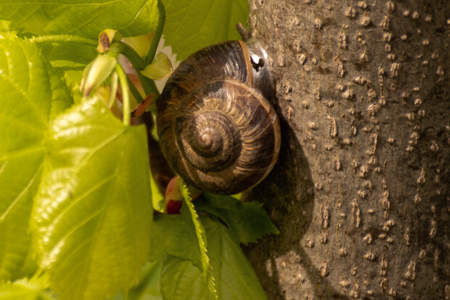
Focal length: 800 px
- Quick one: depth of the spiral on shell at (219,120) in cm? A rough figure will do. Format: JSON
- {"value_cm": 17}
- How far does the camera sit from pixel (369,211) in cm? A rough figure will do. Format: JSON
- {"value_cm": 16}
- what is distance of pixel (309,132) to the camera
Give it in cm. A rough figure will do. Format: JSON
- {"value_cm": 17}
